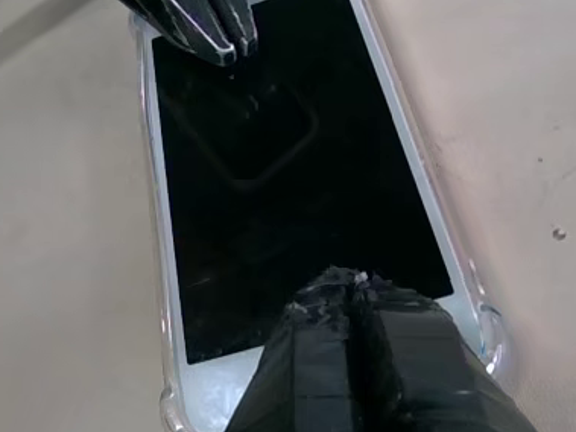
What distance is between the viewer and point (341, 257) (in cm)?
11.9

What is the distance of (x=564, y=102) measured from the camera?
0.421ft

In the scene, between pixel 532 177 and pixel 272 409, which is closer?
pixel 272 409

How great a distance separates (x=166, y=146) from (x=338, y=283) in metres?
0.066

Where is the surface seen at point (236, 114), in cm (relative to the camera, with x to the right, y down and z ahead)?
(-1.2, -2.3, 13.9)

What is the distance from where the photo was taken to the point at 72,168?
149mm

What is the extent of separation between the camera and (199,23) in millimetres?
133

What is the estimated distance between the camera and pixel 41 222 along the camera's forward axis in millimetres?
144

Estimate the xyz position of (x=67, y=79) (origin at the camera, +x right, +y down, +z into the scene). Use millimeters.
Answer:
(-59, -37, 163)

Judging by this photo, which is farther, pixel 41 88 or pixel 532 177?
pixel 41 88

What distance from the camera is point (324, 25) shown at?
0.148 meters

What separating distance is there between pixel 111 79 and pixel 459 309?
0.105 m

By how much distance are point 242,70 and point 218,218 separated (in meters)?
0.038

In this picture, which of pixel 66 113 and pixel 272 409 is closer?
pixel 272 409

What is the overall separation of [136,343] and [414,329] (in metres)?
0.069

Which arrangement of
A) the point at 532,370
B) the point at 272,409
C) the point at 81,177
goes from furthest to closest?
the point at 81,177 > the point at 532,370 > the point at 272,409

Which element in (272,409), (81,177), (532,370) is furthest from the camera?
(81,177)

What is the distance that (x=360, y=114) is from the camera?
0.135m

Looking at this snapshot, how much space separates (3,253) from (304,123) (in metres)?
0.078

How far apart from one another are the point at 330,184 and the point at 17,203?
0.259ft

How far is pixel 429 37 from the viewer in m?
0.142

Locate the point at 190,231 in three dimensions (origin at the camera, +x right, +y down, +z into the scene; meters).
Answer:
(-0.021, 0.004, 0.129)

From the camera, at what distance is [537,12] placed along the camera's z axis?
139 mm
